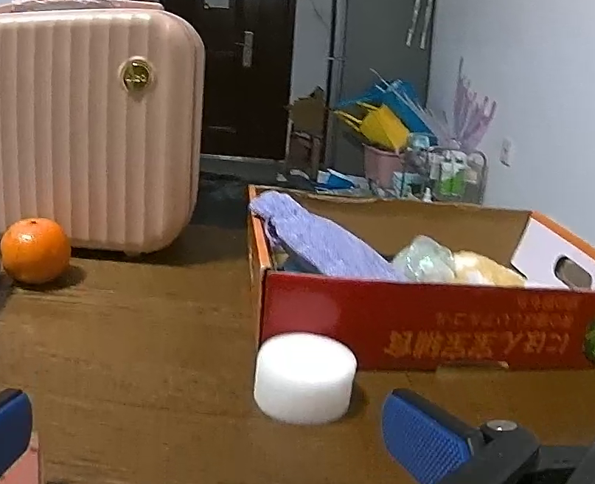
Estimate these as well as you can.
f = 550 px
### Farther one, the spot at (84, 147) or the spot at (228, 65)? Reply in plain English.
Checking the spot at (84, 147) against the spot at (228, 65), the farther from the camera turns out to be the spot at (228, 65).

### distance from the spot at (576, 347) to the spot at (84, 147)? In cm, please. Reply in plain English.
From the spot at (576, 347) to the spot at (84, 147) it is 46 cm.

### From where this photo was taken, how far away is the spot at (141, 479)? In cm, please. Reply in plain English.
From the look of it, the spot at (141, 479) is 25 cm from the camera.

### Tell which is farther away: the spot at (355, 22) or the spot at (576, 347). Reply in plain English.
Of the spot at (355, 22) and the spot at (576, 347), the more distant from the viewpoint is the spot at (355, 22).

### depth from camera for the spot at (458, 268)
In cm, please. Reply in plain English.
The spot at (458, 268) appears at a camera distance of 46 cm.

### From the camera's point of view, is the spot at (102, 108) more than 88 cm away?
no

